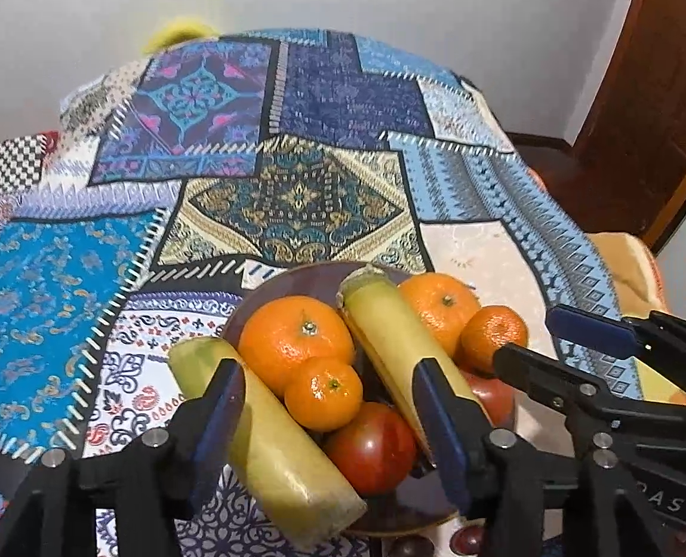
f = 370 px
Query: Let me know the depth of the spot at (x=537, y=11). (Unit: millimeters) A rough figure will do. Digits only.
Result: 1190
Query: So how far away from us is the spot at (x=579, y=240) in this picture? (Unit: millimeters) A rough figure will do. Digits only.
Result: 316
Query: How far from the camera would you say the spot at (x=454, y=351) is? (Unit: millimeters) A rough figure will do. Digits only.
Result: 208
Query: what is distance between the spot at (x=579, y=240) and the spot at (x=614, y=62)
(Unit: millimeters) A rough figure will do. Digits only.
Result: 2001
